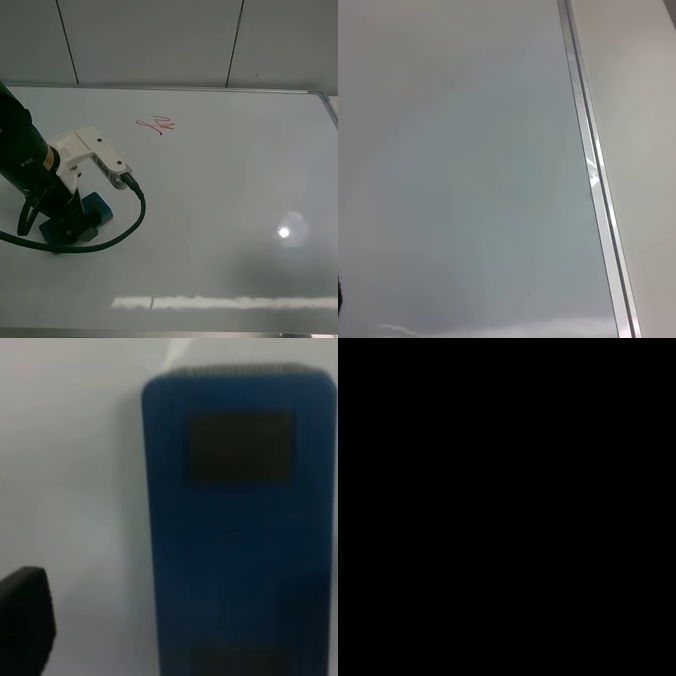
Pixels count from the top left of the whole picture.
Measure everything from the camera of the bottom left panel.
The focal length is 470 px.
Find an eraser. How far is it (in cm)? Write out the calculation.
Pixel: (239, 529)
Edge pixels: (149, 520), (332, 520)
Span in pixels = 332 - 149 = 183 px
Physical span ≈ 5.0 cm
Depth = focal length × physical span / span in pixels = 470 × 5.0 / 183 = 12.8 cm
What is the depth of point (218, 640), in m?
0.137
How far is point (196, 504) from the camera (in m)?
0.128
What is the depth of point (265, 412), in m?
0.121
